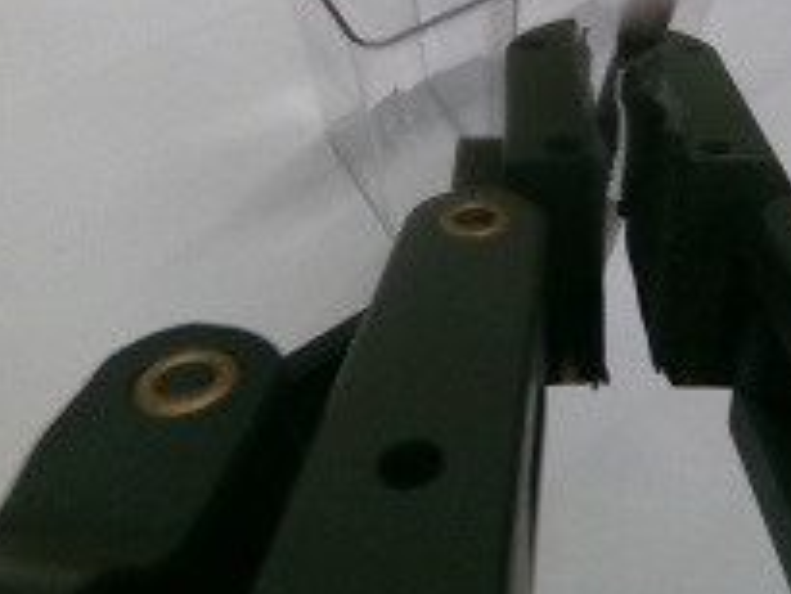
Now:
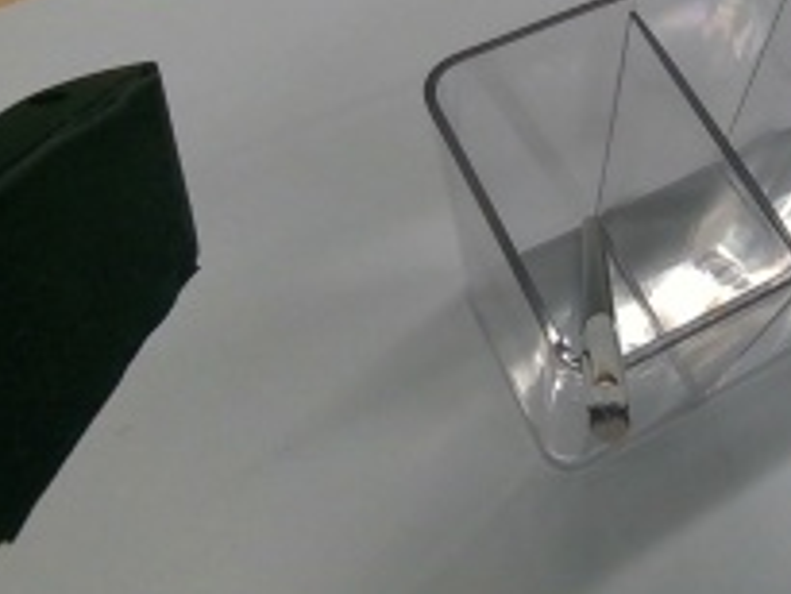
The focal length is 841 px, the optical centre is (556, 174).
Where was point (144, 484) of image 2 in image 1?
[77, 282]
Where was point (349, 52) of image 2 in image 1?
out of view
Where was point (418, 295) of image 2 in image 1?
[288, 140]
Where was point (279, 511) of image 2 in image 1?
[186, 290]
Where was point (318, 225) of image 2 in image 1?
[206, 100]
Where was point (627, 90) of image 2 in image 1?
out of view
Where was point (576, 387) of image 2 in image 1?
[368, 70]
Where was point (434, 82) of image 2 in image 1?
out of view
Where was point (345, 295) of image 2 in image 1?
[230, 144]
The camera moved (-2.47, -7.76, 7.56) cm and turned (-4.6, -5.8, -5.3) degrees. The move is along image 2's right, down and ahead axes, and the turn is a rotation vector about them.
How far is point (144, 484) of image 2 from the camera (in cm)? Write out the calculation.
In image 1: (77, 282)
Lens distortion: small
With the camera's turn undone = (77, 282) rotated by (4.6, 5.8, 5.3) degrees = (182, 172)
Parallax in y = 172 - 484 = -312 px
Pixels from centre = 172 - 174 = -2 px
Depth = (focal length * move down - pixels from centre * move ahead) / parallax = (841 * (-7.76) - (-2) * 7.56) / (-312) = (-6526.16 - (-15.12)) / (-312) = -6511.04 / (-312) = 20.9 cm
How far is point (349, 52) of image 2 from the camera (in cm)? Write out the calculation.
In image 1: out of view, so can't triangulate
Estimated depth ≈ 27.0 cm
